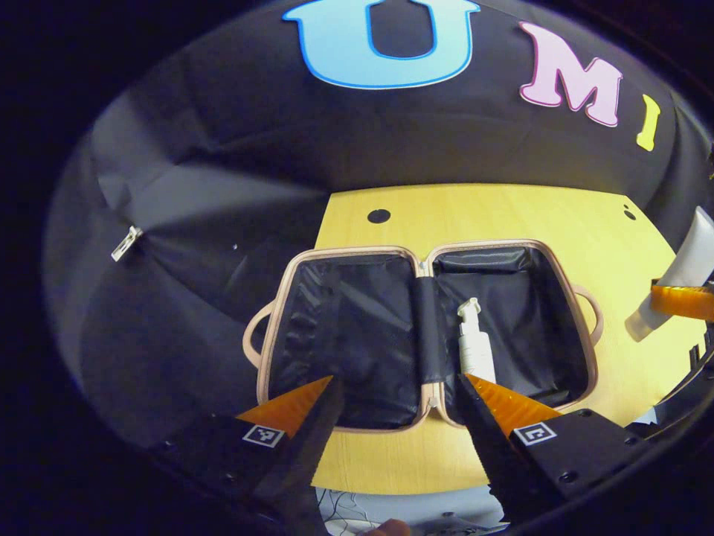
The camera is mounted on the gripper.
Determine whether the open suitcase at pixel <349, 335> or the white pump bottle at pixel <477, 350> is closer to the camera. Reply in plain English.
Pretty sure it's the white pump bottle.
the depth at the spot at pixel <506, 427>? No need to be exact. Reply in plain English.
It's 62 mm away.
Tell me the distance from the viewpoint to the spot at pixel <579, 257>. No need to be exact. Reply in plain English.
I'd say 364 mm.
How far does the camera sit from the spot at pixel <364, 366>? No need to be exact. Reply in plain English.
Roughly 295 mm.
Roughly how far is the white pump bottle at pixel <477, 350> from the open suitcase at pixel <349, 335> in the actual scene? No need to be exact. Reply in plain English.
My estimate is 178 mm.
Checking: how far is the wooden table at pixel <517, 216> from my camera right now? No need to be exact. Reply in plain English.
It's roughly 479 mm from the lens.
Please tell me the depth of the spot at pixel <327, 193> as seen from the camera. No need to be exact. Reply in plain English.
Roughly 622 mm from the viewpoint.
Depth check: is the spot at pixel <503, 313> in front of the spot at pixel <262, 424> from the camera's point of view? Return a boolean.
false
